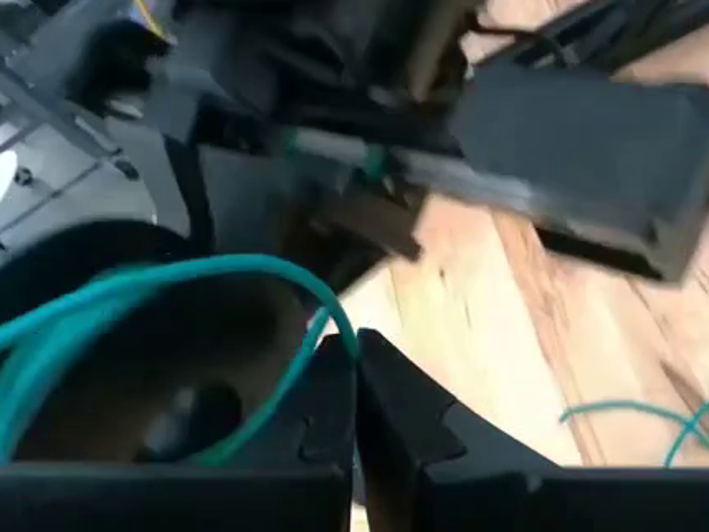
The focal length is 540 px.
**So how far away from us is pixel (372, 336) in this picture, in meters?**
Maybe 0.104 meters.

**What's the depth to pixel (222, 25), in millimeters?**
The depth is 121 millimeters.

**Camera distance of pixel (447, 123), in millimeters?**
That's 109 millimeters.

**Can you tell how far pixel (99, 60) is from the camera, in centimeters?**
Around 14.7 centimeters.

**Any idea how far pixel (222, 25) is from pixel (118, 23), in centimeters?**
I get 4.7 centimeters.

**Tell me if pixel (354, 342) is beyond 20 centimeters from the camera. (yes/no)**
No.

